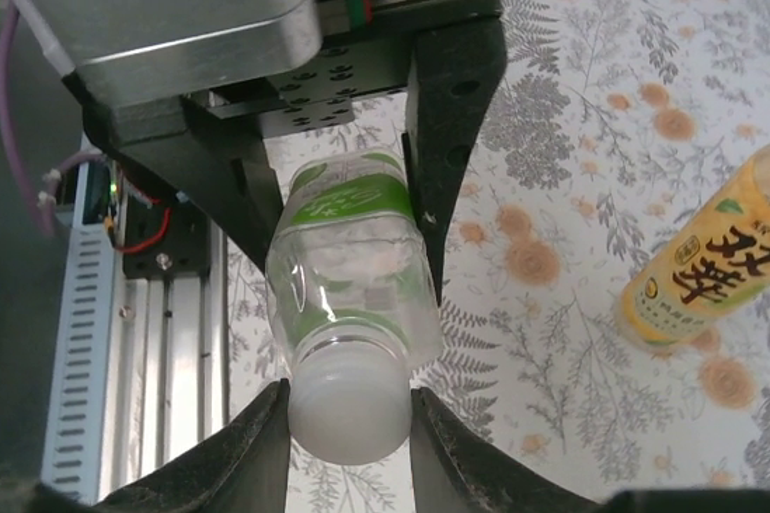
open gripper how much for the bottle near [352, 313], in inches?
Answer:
About 2.1 in across.
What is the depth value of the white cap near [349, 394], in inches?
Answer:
Close to 5.4 in.
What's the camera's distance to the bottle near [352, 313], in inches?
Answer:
Its depth is about 6.3 in.
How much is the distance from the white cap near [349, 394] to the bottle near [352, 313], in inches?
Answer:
About 1.2 in, straight-line.
